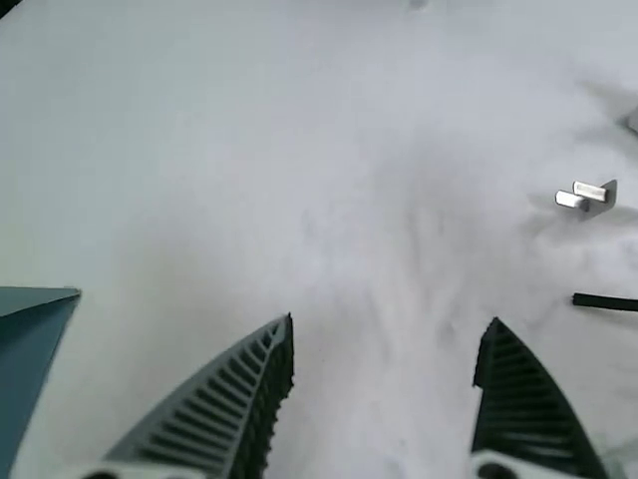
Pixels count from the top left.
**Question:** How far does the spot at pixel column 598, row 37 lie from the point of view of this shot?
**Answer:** Roughly 0.236 m from the viewpoint.

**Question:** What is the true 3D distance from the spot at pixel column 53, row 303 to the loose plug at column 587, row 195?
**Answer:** About 0.231 m, straight-line.

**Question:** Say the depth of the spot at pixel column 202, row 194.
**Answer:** Maybe 0.222 m.

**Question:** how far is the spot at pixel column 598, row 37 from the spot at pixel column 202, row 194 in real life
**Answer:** Roughly 0.220 m in a straight line.

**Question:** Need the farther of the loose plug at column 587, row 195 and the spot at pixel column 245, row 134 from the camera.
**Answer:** The spot at pixel column 245, row 134, by depth.

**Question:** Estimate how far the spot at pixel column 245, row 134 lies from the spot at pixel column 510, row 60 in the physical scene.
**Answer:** ~0.143 m

